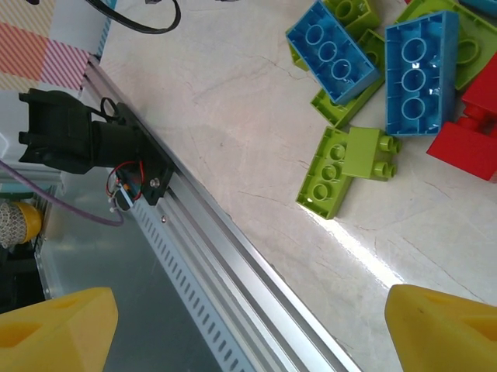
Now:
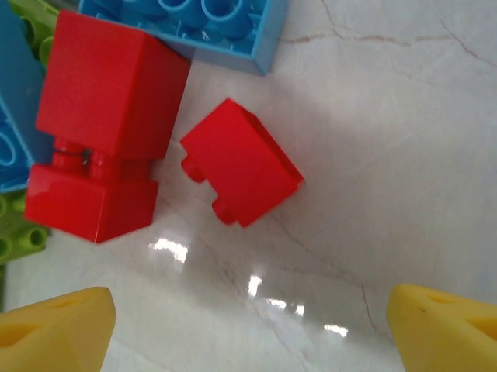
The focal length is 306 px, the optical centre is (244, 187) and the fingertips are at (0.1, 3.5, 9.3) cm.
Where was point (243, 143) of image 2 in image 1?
out of view
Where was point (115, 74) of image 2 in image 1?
out of view
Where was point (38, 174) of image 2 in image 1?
[449, 128]
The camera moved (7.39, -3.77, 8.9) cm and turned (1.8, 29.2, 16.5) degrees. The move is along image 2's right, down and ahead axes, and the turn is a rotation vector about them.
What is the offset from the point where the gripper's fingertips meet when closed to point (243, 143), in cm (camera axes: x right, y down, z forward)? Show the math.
Match in image 1: out of view, so can't triangulate
Depth ≈ 8.2 cm
Right of the camera = (x - centre x) · depth / focal length = (243 - 244) · 8.2 / 306 = 0.0 cm
Down from the camera = (y - centre y) · depth / focal length = (143 - 187) · 8.2 / 306 = -1.2 cm
From the fingertips = (right, down, depth) - fingertips = (0.0, -1.2, 8.2) - (0.1, 3.5, 9.3) = (-0.1, -4.7, -1.1) cm
Between the fingers? no
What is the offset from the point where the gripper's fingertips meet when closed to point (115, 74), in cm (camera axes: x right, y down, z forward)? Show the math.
Match in image 1: out of view, so can't triangulate
Depth ≈ 9.0 cm
Right of the camera = (x - centre x) · depth / focal length = (115 - 244) · 9.0 / 306 = -3.8 cm
Down from the camera = (y - centre y) · depth / focal length = (74 - 187) · 9.0 / 306 = -3.3 cm
From the fingertips = (right, down, depth) - fingertips = (-3.8, -3.3, 9.0) - (0.1, 3.5, 9.3) = (-3.9, -6.8, -0.3) cm
Between the fingers? no
